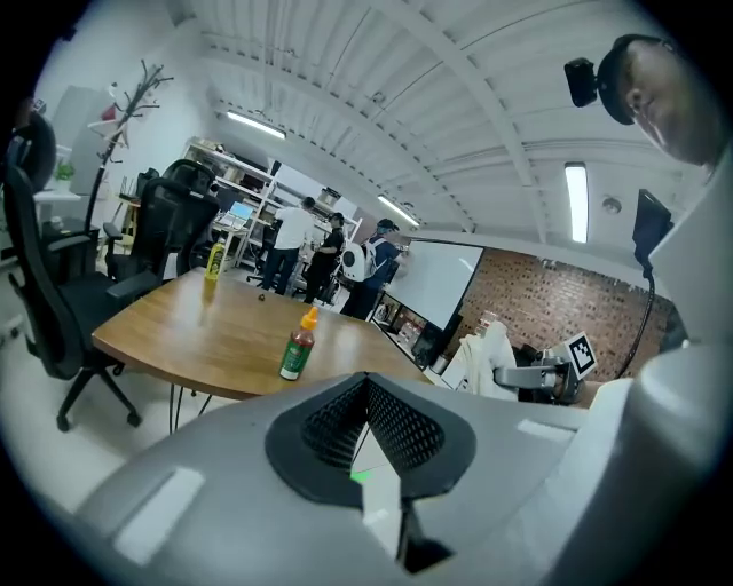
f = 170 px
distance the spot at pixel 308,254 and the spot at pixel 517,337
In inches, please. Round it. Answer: 150 inches
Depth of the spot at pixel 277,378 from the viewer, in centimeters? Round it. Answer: 34 centimeters
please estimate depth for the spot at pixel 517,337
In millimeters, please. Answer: 2123 millimeters
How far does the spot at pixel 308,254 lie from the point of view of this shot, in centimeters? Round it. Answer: 309 centimeters
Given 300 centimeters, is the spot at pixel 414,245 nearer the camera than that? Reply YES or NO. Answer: YES
